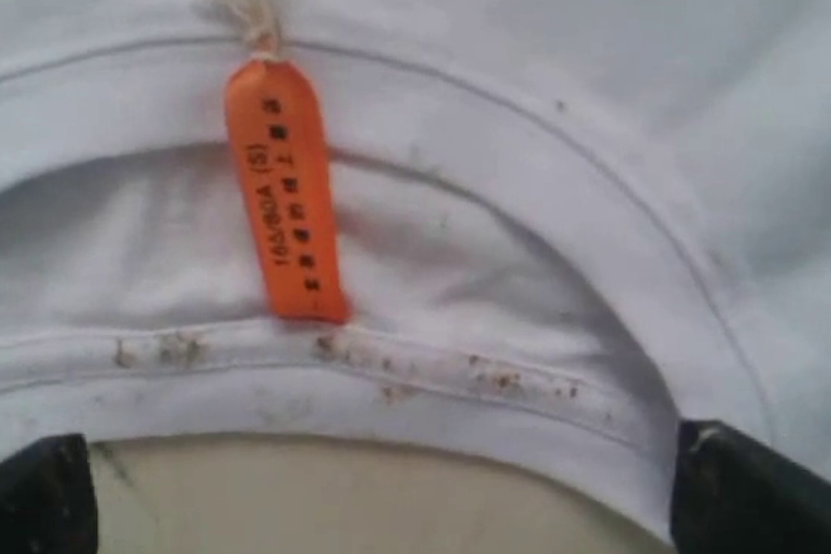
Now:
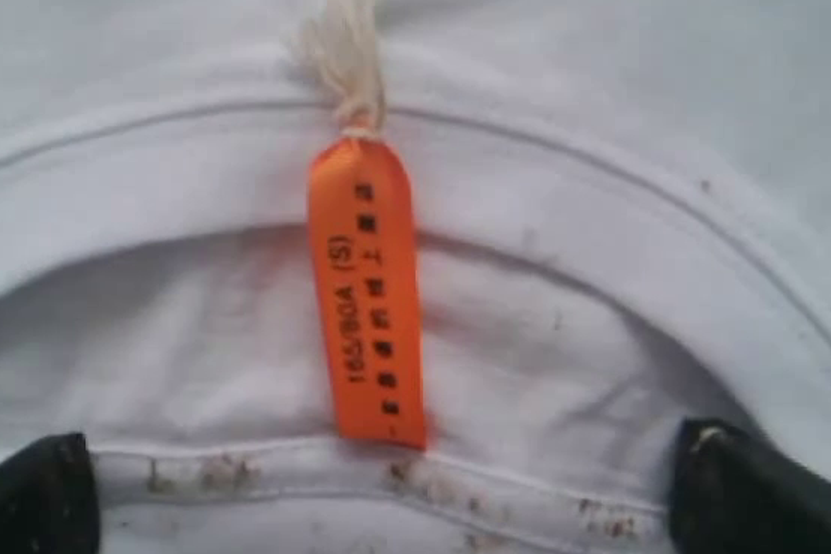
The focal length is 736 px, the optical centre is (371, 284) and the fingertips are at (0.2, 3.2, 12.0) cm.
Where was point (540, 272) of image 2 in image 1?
[429, 182]
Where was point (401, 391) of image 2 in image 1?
[319, 270]
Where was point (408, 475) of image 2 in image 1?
[333, 345]
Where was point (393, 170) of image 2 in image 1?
[297, 87]
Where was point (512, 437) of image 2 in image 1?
[414, 310]
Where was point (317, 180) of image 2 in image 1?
[231, 96]
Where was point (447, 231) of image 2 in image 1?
[350, 148]
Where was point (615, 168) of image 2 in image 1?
[483, 91]
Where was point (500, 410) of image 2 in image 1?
[403, 290]
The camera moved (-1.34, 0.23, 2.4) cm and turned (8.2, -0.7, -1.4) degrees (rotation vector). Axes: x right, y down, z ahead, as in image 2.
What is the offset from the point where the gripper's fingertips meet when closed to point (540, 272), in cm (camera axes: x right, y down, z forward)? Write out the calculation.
Match in image 1: (429, 182)
Lens distortion: small
With the camera's turn undone = (429, 182) rotated by (-8.2, 0.7, 1.4) degrees = (439, 289)
Disparity in x = 439 − 540 = -101 px
Pixels from centre = 439 − 371 = 68 px
Depth = (focal length × move right − pixels from centre × move ahead) / disparity = (736 × (-1.34) − 68 × 2.4) / (-101) = (-986.24 − 163.2) / (-101) = -1149.44 / (-101) = 11.4 cm
Right of the camera = (x − centre x) × depth / focal length = (540 − 371) × 11.4 / 736 = 2.6 cm
Down from the camera = (y − centre y) × depth / focal length = (272 − 284) × 11.4 / 736 = -0.2 cm
Offset = (right, down, depth) − fingertips = (2.6, -0.2, 11.4) − (0.2, 3.2, 12.0) = (2.4, -3.4, -0.6) cm
Between the fingers? no
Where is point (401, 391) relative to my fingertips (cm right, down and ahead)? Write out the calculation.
Match in image 1: (319, 270)
Lens distortion: small
With the camera's turn undone = (319, 270) rotated by (-8.2, 0.7, 1.4) degrees = (327, 375)
Disparity in x = 327 − 401 = -74 px
Pixels from centre = 327 − 371 = -44 px
Depth = (focal length × move right − pixels from centre × move ahead) / disparity = (736 × (-1.34) − (-44) × 2.4) / (-74) = (-986.24 − (-105.6)) / (-74) = -880.64 / (-74) = 11.9 cm
Right of the camera = (x − centre x) × depth / focal length = (401 − 371) × 11.9 / 736 = 0.5 cm
Down from the camera = (y − centre y) × depth / focal length = (391 − 284) × 11.9 / 736 = 1.7 cm
Offset = (right, down, depth) − fingertips = (0.5, 1.7, 11.9) − (0.2, 3.2, 12.0) = (0.3, -1.5, -0.1) cm
Between the fingers? maybe
